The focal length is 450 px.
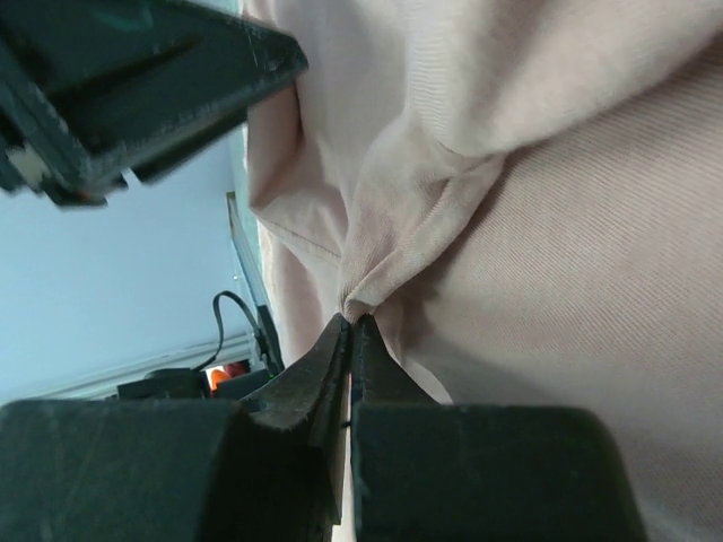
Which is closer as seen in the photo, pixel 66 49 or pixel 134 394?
pixel 66 49

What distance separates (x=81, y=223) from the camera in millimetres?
542

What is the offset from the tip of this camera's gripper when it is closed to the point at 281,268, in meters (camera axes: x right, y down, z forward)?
(-0.047, -0.019, 0.115)

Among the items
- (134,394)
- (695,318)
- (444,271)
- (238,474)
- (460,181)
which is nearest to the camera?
(238,474)

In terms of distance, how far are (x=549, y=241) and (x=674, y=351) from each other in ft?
0.094

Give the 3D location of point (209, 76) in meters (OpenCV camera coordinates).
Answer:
(-0.052, -0.062, 0.142)

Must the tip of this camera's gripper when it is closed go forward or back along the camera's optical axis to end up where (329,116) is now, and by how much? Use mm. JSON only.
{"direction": "forward", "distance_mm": 24}

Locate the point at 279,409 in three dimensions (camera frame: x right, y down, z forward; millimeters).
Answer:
(-15, 23, 72)

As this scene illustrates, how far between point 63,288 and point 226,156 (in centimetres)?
28.5

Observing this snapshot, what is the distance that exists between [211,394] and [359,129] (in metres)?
0.346

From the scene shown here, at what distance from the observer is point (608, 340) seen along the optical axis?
0.078 meters

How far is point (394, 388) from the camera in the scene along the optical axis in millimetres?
84

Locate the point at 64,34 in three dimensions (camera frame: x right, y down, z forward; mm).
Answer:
(-89, -69, 128)

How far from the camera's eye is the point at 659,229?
65 mm

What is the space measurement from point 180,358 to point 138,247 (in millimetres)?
209

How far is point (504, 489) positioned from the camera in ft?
0.098

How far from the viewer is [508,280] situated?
3.90 inches

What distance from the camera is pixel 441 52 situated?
63 mm

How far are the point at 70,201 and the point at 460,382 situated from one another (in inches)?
5.37

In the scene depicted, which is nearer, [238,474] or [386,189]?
[238,474]

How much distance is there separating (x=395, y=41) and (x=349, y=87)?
0.121 feet

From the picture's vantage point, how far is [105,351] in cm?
68.2

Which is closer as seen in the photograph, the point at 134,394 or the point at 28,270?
the point at 134,394

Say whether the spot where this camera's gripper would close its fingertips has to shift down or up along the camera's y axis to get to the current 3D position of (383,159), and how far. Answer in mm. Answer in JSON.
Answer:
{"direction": "up", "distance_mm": 45}

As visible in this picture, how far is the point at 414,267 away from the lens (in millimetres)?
119

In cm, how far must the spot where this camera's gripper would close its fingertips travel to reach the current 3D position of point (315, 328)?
11.4

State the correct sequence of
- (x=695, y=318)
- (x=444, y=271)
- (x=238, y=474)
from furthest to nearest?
(x=444, y=271)
(x=695, y=318)
(x=238, y=474)
